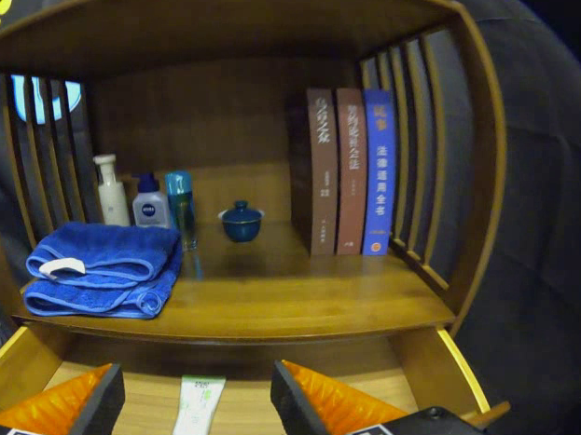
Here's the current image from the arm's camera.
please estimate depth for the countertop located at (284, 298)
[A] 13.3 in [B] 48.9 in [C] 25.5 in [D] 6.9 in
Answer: [A]
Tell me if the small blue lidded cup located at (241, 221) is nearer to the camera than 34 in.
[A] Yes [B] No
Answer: [A]
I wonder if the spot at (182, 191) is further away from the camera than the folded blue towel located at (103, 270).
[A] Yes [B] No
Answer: [A]
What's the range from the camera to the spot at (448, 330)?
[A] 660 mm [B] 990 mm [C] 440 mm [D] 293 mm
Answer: [D]
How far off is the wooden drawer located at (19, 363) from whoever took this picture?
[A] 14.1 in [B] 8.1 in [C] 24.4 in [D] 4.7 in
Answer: [B]
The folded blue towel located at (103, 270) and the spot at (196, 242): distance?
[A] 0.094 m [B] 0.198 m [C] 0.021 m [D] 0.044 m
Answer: [B]
